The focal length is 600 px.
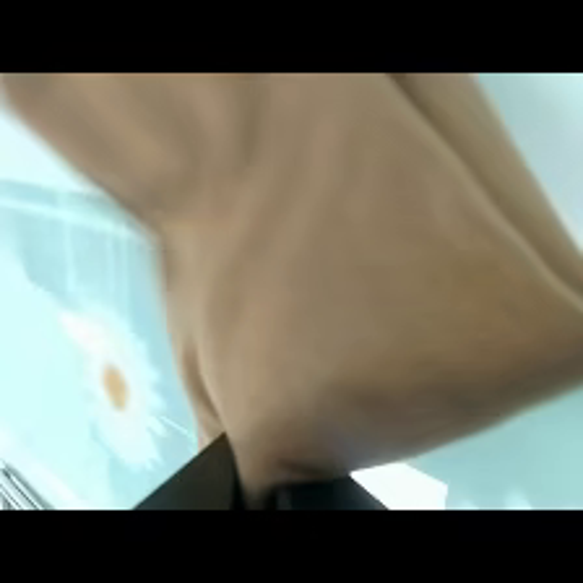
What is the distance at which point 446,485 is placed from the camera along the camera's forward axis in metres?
0.244

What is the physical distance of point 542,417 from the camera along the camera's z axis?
0.208m

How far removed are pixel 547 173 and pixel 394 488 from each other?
14.5 centimetres

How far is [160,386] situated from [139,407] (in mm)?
39

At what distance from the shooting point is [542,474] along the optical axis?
213 mm

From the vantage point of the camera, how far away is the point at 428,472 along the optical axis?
0.250 metres

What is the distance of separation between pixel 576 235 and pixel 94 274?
318mm

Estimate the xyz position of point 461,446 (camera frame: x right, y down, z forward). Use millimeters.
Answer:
(82, 48, 235)

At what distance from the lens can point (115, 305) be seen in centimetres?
41.2

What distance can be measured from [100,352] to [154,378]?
7.2 cm

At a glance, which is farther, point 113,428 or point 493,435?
point 113,428

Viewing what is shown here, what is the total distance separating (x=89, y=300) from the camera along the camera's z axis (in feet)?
1.440

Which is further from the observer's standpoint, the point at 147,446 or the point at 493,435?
the point at 147,446

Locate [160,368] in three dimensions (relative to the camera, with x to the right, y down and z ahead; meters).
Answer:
(-0.061, 0.029, 0.389)

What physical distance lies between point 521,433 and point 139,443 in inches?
11.40

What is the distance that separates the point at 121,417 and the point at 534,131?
347mm

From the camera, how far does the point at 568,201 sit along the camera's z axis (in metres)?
0.187

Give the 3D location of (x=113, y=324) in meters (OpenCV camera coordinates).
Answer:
(-0.099, 0.000, 0.422)

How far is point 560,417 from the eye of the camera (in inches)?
8.02

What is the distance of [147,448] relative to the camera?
16.91 inches
